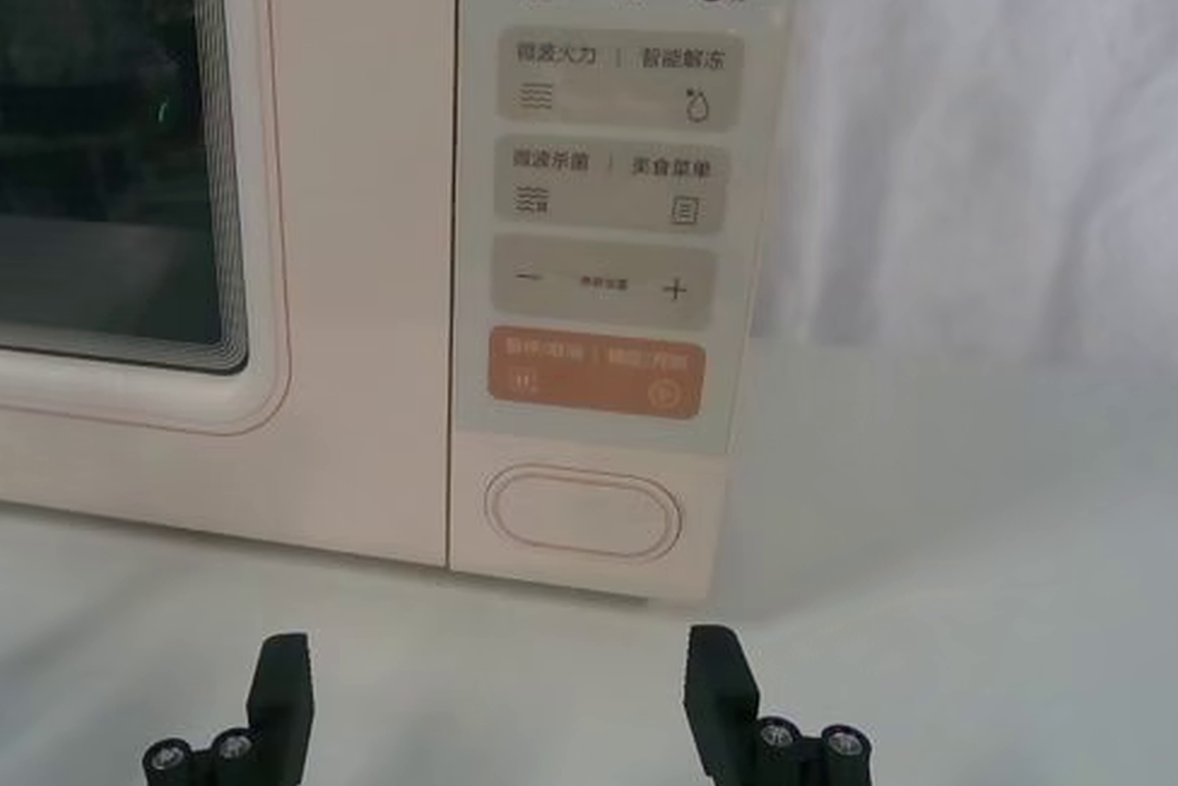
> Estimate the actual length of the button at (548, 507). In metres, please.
Around 0.055 metres
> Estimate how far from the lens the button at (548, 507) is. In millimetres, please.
Around 278 millimetres
